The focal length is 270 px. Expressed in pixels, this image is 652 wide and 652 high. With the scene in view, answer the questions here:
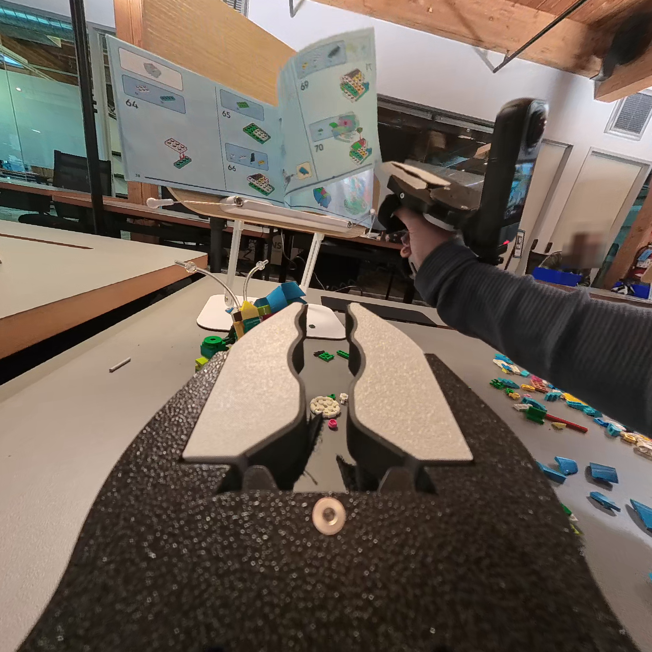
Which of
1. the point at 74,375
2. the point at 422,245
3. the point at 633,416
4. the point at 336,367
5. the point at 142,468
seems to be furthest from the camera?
the point at 336,367

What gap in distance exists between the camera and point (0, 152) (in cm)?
330.8

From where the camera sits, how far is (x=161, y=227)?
1752mm

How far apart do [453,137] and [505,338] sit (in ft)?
14.41

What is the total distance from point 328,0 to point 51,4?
9.143 feet

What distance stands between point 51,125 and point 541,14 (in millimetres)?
5799

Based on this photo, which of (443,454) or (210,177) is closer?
(443,454)

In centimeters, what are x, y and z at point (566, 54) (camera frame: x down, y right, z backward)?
(-314.3, 278.9, -316.7)

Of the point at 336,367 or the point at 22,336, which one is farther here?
the point at 336,367

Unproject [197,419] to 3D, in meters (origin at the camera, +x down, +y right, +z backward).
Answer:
(0.024, -0.033, -0.071)

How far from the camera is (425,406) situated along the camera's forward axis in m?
0.07

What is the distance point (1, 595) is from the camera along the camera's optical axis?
0.359 feet

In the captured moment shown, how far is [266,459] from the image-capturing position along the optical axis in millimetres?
67

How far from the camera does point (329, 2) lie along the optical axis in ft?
9.51

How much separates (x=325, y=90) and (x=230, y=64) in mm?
126

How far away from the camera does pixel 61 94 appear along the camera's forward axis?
10.631 ft

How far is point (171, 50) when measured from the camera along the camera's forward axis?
0.934 ft

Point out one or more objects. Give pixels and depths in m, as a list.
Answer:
- white stand [282, 215]: 0.369 m
- worktop [88, 423]: 0.194 m
- round tan plate [325, 405]: 0.255 m
- small pink stud [332, 423]: 0.235 m
- instruction booklet [197, 130]: 0.304 m
- part-built model [257, 310]: 0.241 m
